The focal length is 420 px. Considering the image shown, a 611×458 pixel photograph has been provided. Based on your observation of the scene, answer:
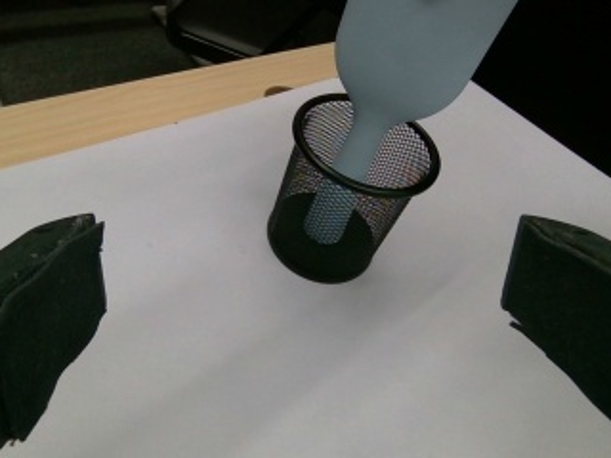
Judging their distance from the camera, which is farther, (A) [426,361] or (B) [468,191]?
(B) [468,191]

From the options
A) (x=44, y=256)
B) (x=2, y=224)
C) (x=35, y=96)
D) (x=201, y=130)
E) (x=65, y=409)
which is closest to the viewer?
(x=44, y=256)

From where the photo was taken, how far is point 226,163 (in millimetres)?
346

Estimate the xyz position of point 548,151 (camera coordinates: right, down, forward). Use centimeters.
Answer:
(27.9, -8.9, 49.4)

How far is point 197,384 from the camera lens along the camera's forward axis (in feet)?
0.752

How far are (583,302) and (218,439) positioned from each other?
195 millimetres

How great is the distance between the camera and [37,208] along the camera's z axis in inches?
10.69

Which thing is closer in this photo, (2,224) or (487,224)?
(2,224)

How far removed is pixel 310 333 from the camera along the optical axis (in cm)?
26.8

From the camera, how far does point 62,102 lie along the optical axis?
0.372 m

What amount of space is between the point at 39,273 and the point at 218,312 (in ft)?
0.667

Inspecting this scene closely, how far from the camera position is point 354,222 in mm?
248

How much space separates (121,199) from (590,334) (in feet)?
0.949

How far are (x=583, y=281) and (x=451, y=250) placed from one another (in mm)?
283

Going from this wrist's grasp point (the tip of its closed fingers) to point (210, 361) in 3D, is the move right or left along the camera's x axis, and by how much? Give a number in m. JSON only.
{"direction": "left", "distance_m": 0.058}

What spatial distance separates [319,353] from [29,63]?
1550 mm

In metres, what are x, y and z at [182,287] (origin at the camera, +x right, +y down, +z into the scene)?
(-0.080, 0.038, 0.264)

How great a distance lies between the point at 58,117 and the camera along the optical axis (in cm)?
35.8

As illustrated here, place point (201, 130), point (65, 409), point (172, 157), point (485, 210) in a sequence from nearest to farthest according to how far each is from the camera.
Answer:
point (65, 409) → point (172, 157) → point (201, 130) → point (485, 210)

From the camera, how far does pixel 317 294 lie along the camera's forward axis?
28.9 centimetres

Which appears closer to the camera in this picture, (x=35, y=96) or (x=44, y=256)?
(x=44, y=256)

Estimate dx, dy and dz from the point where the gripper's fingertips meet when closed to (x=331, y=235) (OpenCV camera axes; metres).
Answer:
(0.014, 0.002, 0.148)

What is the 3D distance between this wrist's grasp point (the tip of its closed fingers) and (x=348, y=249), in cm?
16.0

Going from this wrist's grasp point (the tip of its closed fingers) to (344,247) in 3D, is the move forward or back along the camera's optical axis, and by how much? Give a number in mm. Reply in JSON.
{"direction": "forward", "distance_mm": 156}

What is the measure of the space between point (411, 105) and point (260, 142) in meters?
0.188

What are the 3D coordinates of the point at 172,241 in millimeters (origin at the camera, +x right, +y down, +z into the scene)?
(-93, 9, 284)

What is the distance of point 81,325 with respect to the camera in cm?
7.6
